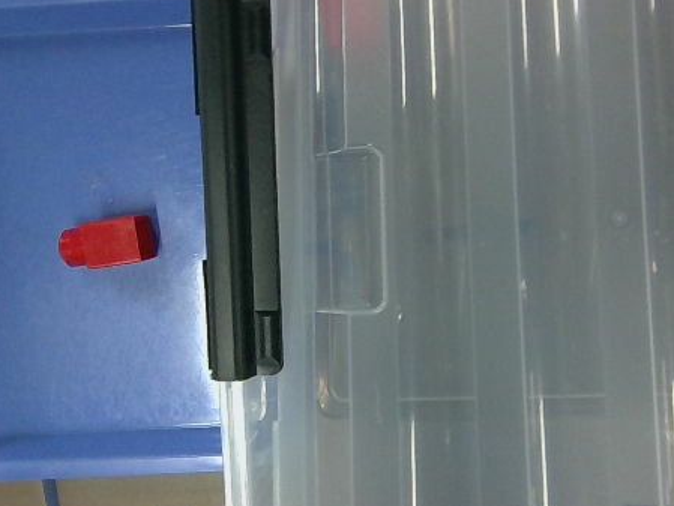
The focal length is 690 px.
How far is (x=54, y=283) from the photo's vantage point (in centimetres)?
50.0

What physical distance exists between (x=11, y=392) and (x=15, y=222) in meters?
0.124

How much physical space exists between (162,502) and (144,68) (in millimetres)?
312

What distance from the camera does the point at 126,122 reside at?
485 millimetres

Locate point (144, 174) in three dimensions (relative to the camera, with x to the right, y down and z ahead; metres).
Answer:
(-0.133, -0.054, 0.489)

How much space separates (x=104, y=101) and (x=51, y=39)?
2.12 inches

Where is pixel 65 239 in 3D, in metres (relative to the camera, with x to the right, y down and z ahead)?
(-0.183, -0.009, 0.476)

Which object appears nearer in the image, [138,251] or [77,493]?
[138,251]

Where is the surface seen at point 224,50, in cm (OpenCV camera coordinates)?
(-4.1, -7.3, 25.3)

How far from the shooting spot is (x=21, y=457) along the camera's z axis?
1.621ft

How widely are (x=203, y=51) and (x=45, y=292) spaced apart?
0.310 m

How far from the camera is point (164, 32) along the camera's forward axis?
47.8 centimetres

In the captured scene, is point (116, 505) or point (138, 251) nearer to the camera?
point (138, 251)

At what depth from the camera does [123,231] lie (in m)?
0.472

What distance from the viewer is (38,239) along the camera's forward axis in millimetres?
498

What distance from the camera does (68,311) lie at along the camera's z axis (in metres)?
0.502

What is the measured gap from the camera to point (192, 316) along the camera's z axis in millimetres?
498

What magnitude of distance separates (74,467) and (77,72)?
27.4cm

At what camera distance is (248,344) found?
254 millimetres

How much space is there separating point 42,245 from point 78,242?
0.041m
